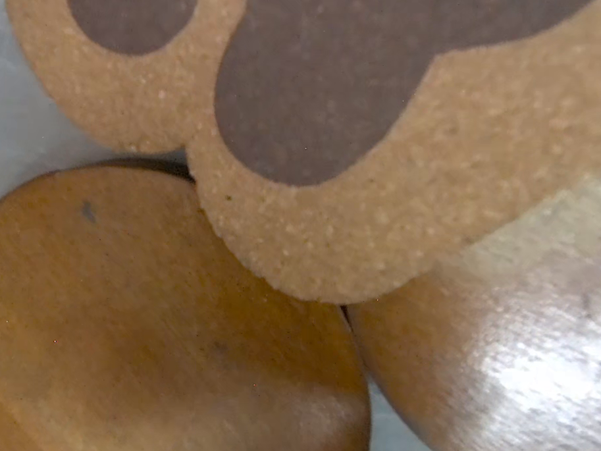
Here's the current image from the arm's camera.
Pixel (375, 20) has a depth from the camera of 7.4 centimeters.
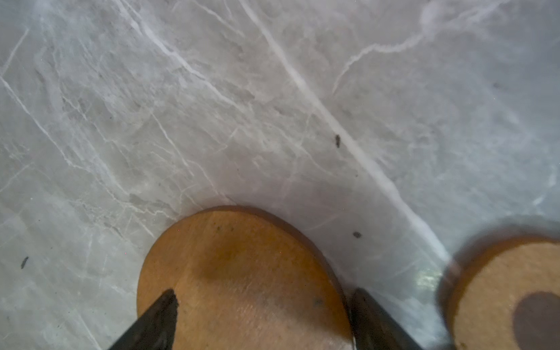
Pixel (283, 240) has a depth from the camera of 9.3 centimeters.
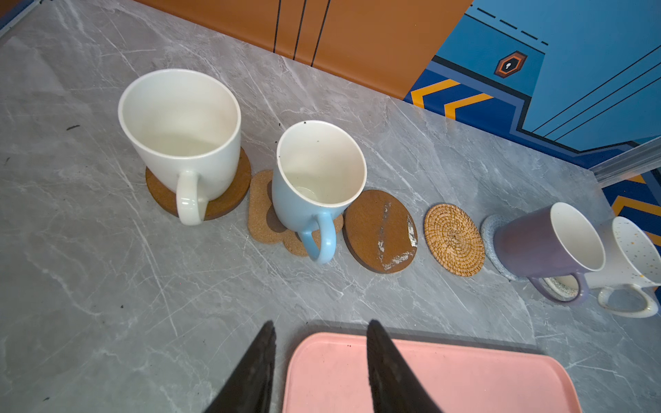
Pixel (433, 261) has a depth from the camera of 33.1 centimeters.
